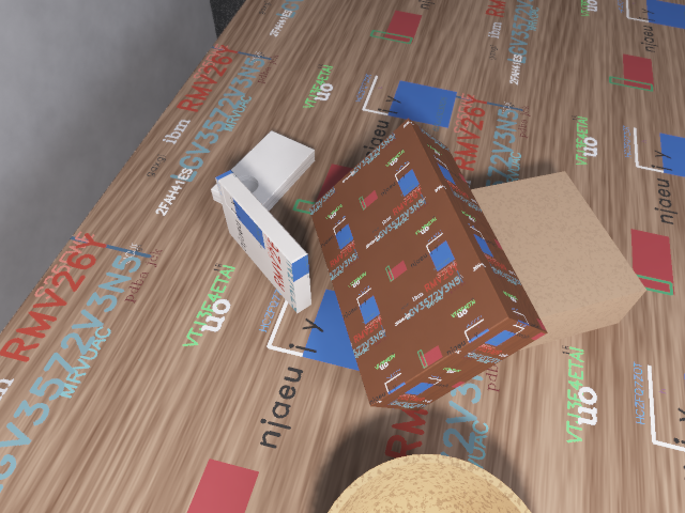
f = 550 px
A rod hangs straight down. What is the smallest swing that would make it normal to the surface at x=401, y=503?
About 1 degree
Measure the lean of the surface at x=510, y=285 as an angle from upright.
About 46 degrees
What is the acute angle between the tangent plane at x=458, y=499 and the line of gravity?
About 12 degrees
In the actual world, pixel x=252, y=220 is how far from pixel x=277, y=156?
About 4 inches
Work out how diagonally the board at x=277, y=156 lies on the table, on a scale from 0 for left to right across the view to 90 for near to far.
About 59 degrees
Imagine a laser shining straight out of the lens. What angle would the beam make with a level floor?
About 54 degrees
